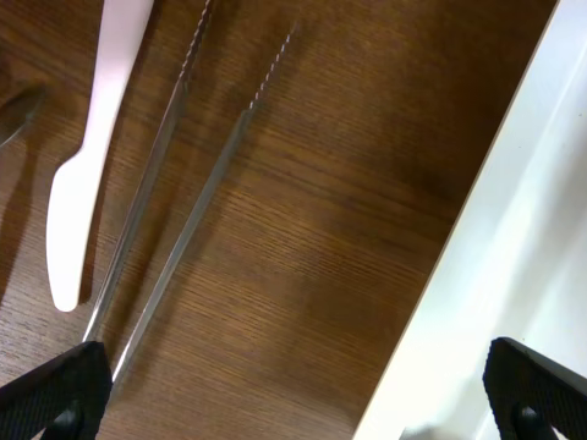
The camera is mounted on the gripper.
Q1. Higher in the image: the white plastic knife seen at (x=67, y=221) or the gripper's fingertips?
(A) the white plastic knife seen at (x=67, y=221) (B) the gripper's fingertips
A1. A

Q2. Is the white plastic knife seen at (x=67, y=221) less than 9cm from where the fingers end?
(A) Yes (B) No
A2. B

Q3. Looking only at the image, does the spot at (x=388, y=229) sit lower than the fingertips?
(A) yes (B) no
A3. B

